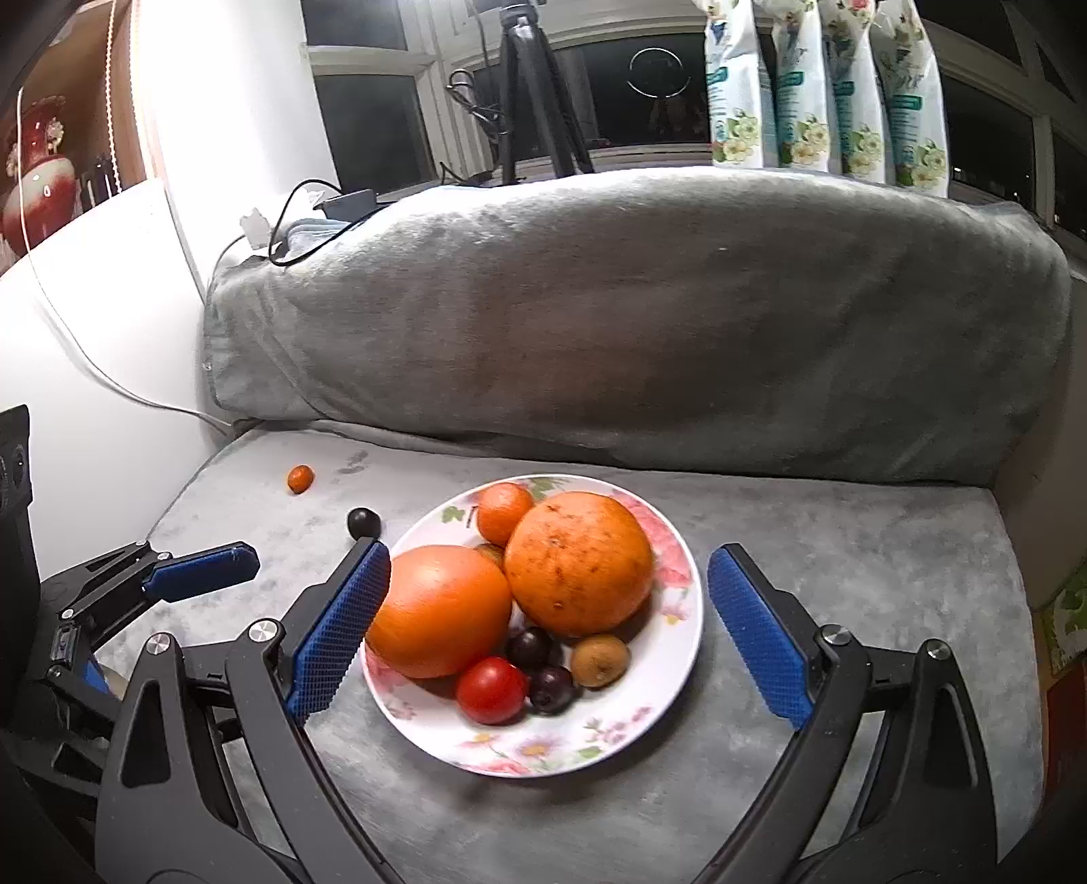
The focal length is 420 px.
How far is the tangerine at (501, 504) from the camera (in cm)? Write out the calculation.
Real size ≈ 3.7 cm
Edge pixels: (481, 535), (517, 483)
Apparent size = sqrt((517 - 481)^2 + (535 - 483)^2) = 63 px
Distance = focal length * real size / apparent size = 420 * 3.7 / 63 = 24.7 cm
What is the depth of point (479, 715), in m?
0.155
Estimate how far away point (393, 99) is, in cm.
72.1
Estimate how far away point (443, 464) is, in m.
0.343
